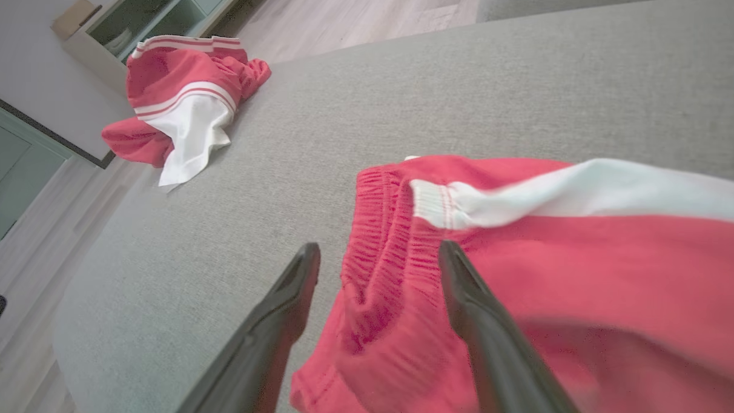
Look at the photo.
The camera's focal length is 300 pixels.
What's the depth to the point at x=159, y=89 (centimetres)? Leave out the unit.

36.3

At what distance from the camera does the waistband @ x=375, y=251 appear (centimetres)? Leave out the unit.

13.5

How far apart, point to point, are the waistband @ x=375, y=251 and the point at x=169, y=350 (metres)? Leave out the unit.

0.197

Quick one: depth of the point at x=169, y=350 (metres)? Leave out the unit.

0.219

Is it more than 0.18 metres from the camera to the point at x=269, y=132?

Yes.

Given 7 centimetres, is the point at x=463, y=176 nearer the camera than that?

No.

